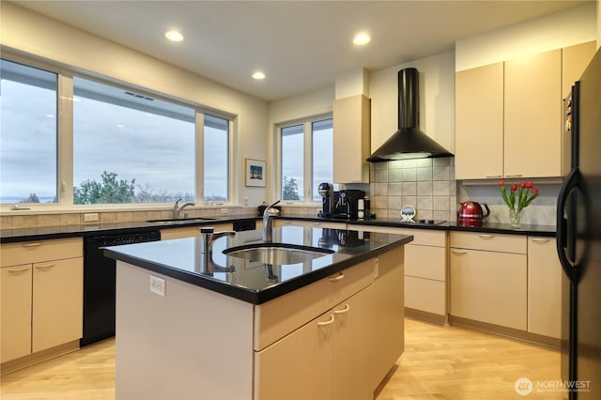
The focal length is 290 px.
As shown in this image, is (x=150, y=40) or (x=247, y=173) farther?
(x=247, y=173)

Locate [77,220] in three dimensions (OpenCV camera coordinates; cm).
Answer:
(-197, 18, 259)

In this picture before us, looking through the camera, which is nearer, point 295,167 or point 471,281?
point 471,281

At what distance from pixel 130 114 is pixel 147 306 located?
2.66 metres

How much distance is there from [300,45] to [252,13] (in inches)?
25.8

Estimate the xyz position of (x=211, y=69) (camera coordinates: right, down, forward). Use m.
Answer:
(-1.05, -1.55, 3.47)

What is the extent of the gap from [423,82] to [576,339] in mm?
2741

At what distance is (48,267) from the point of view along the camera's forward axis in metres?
2.01

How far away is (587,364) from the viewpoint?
119 centimetres

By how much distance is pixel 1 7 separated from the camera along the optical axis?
2.22 meters

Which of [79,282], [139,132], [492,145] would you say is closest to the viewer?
[79,282]

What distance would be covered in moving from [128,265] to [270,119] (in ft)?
12.3

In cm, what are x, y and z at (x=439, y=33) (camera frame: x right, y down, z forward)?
(129, -156, 273)

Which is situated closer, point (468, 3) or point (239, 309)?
point (239, 309)

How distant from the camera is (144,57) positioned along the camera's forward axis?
3.10 m

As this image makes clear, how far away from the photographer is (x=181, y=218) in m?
3.41

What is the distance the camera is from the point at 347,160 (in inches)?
140

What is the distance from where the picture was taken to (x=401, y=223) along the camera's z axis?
2.83 meters

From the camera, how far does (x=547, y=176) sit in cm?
243

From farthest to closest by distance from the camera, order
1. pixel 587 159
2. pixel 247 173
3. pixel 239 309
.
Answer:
1. pixel 247 173
2. pixel 587 159
3. pixel 239 309

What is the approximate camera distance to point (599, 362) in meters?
1.04

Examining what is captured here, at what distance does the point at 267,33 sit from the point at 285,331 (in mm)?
2693

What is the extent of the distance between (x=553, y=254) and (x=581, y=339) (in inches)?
46.4
